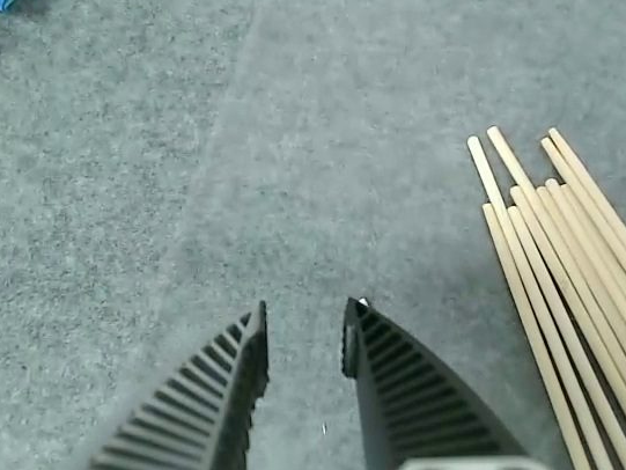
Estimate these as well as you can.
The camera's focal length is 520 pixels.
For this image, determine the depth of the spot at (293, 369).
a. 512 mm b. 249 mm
b.

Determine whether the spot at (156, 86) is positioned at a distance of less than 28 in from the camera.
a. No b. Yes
b.

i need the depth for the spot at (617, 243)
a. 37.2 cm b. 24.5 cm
b.

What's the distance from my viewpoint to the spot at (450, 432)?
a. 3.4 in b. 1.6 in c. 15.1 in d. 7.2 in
a.

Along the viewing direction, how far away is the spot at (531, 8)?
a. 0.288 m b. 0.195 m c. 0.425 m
a.

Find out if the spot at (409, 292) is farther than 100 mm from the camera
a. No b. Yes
b.

